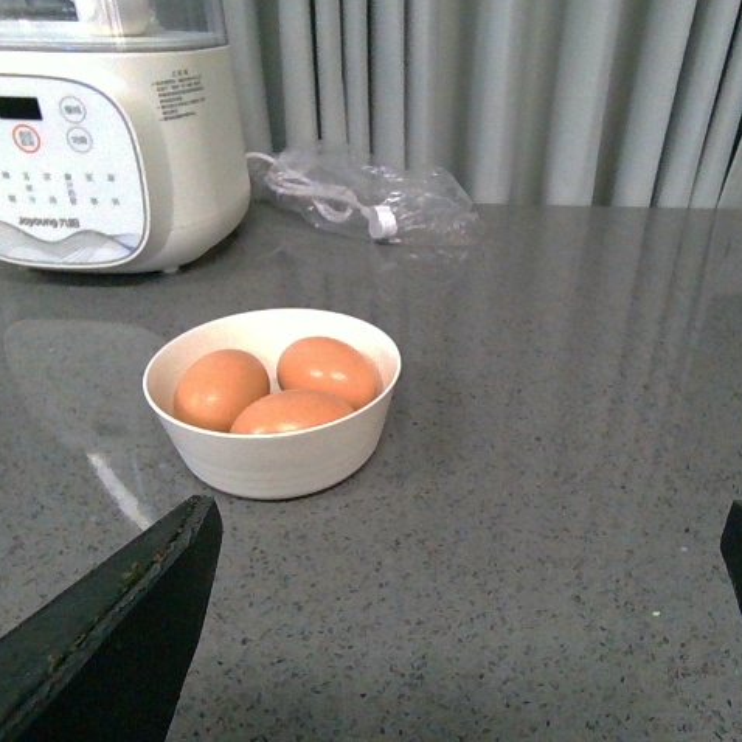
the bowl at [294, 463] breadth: 104 mm.
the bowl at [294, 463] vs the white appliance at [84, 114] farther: The white appliance.
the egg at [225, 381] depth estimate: 290 mm.
